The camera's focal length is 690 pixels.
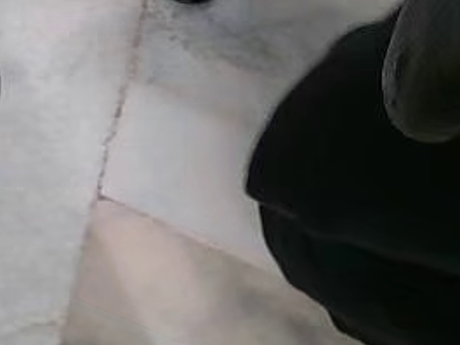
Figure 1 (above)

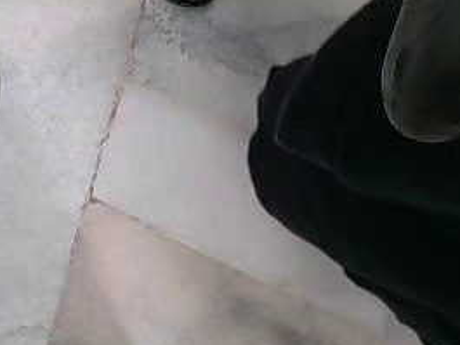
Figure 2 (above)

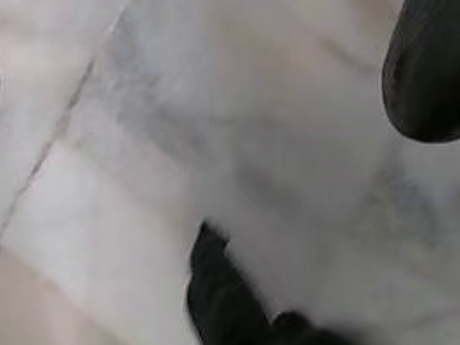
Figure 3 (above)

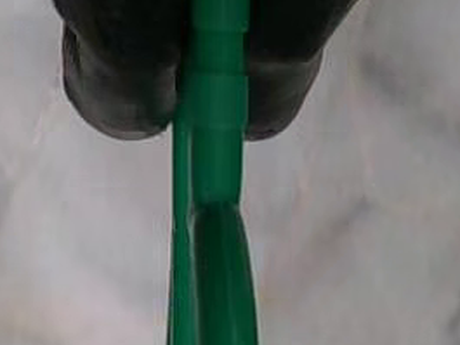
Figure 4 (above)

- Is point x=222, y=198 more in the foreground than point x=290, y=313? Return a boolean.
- True
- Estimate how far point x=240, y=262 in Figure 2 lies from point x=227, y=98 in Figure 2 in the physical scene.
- Taking depth into account, point x=227, y=98 in Figure 2 and point x=240, y=262 in Figure 2 are 6.2 inches apart.
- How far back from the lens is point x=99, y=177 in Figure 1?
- Looking through the camera, point x=99, y=177 in Figure 1 is about 24.9 inches away.
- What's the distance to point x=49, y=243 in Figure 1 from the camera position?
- The distance from the camera to point x=49, y=243 in Figure 1 is 25.0 inches.
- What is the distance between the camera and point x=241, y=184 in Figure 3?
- The range from the camera to point x=241, y=184 in Figure 3 is 24.8 inches.
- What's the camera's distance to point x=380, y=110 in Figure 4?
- The range from the camera to point x=380, y=110 in Figure 4 is 25.9 inches.
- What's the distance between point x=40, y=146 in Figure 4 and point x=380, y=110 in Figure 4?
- The straight-line distance between point x=40, y=146 in Figure 4 and point x=380, y=110 in Figure 4 is 12.5 inches.
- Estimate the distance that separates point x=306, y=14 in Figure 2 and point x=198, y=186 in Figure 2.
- The Euclidean distance from point x=306, y=14 in Figure 2 to point x=198, y=186 in Figure 2 measures 7.3 inches.
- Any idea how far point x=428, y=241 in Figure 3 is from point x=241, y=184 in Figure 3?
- Measured in 3D, the distance from point x=428, y=241 in Figure 3 to point x=241, y=184 in Figure 3 is 7.3 inches.
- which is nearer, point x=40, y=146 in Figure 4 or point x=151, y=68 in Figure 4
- Weighing point x=40, y=146 in Figure 4 against point x=151, y=68 in Figure 4 for camera distance, the nearer is point x=151, y=68 in Figure 4.
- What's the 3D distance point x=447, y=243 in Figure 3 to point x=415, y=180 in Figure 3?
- Point x=447, y=243 in Figure 3 and point x=415, y=180 in Figure 3 are 2.7 inches apart.
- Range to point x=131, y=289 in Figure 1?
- Seen from the camera, point x=131, y=289 in Figure 1 lies at a depth of 25.5 inches.
